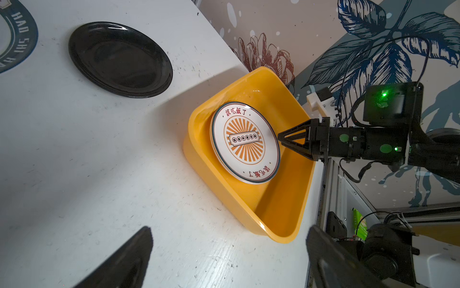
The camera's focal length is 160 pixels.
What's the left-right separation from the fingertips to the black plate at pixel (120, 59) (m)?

0.189 m to the left.

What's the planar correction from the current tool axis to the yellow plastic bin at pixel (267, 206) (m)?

0.083 m to the right, 0.177 m down.

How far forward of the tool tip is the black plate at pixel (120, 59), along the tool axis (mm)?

Around 259 mm.

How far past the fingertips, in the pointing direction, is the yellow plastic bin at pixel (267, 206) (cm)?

Around 18.0 cm.

